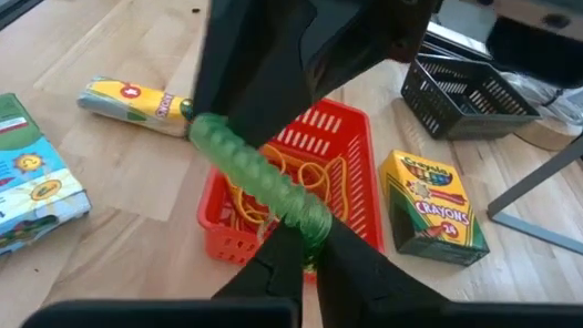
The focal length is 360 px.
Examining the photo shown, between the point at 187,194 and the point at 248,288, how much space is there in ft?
0.708

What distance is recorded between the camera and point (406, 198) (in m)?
0.309

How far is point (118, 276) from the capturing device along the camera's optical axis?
0.210 metres

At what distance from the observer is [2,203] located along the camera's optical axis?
0.188 meters

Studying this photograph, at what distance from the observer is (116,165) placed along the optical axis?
25.9 cm

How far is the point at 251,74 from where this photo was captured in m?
0.120

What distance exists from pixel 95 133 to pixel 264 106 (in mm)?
221

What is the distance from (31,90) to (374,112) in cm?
34.2

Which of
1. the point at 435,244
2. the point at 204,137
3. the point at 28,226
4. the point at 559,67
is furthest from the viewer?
the point at 435,244

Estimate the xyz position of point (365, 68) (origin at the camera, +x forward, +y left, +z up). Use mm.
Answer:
(135, -27, 36)

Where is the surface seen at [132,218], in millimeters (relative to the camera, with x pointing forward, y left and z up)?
(237, 107, -37)

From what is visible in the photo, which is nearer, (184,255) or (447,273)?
(184,255)

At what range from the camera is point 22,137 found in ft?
0.709

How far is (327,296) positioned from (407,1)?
8.5 cm

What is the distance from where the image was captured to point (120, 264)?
215 mm

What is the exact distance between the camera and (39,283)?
0.193 meters

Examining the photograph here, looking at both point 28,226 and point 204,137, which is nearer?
point 204,137
